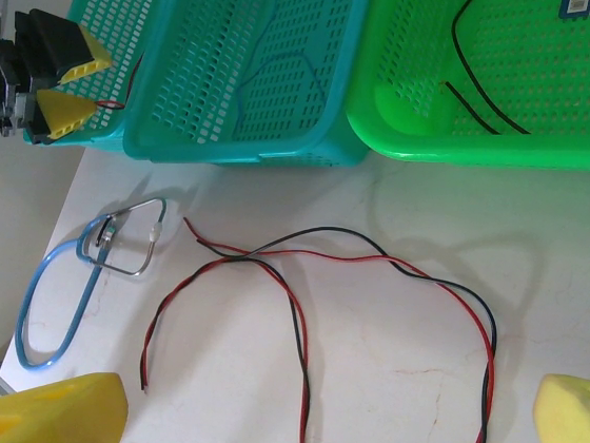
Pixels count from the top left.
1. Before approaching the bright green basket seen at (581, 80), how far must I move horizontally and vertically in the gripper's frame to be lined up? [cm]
Move the gripper 18.1 centimetres right and 4.6 centimetres up.
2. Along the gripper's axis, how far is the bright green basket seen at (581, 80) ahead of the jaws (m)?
0.251 metres from the fingertips.
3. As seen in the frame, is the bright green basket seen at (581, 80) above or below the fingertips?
The bright green basket seen at (581, 80) appears above the fingertips in the frame.
